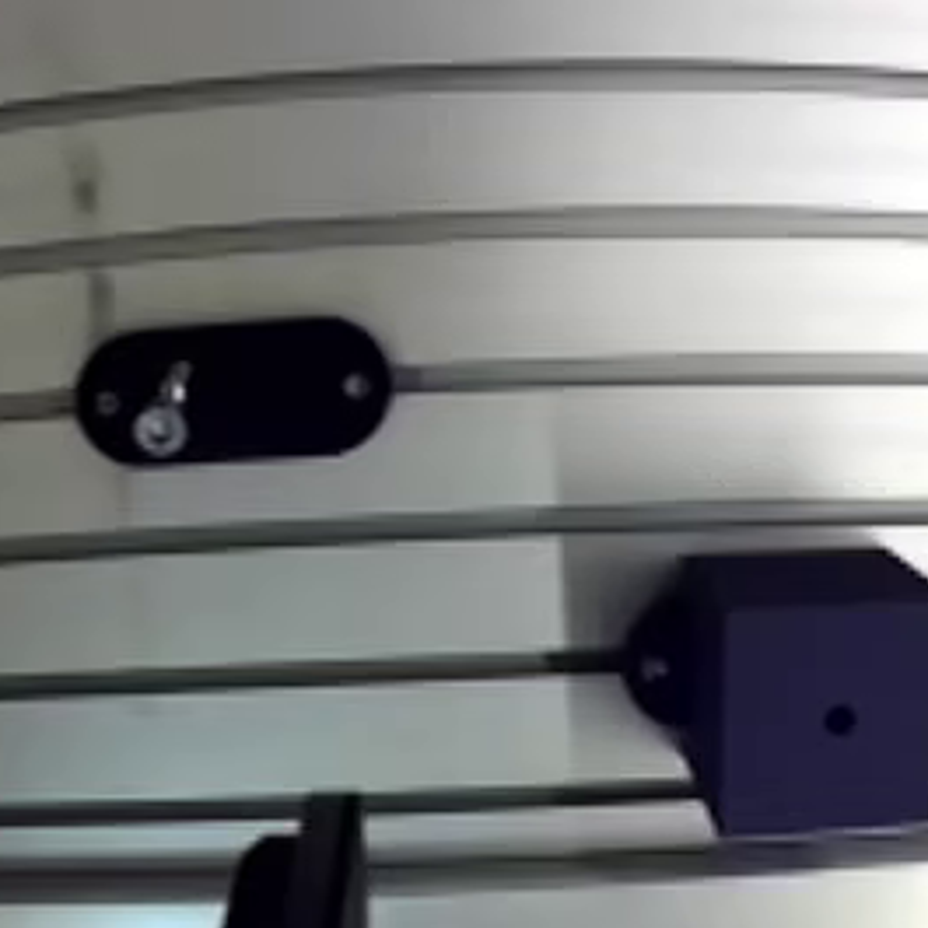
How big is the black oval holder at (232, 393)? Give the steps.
Physical size ≈ 10.5 cm
Edge pixels: (74, 402), (392, 382)
Apparent size = √((392 - 74)² + (402 - 382)²) = 319 px
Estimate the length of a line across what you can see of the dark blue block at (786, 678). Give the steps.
Physical size ≈ 9.1 cm
Edge pixels: (782, 555), (793, 835)
Apparent size = √((793 - 782)² + (835 - 555)²) = 280 px
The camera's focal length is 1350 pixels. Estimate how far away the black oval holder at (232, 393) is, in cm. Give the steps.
Distance from the camera = focal length × physical size / apparent size = 1350 × 10.5 / 319 = 44.4 cm
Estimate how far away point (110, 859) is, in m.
0.487
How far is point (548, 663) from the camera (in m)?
0.471
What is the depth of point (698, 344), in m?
0.432
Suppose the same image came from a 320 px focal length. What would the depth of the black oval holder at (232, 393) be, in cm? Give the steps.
Distance from the camera = focal length × physical size / apparent size = 320 × 10.5 / 319 = 10.5 cm
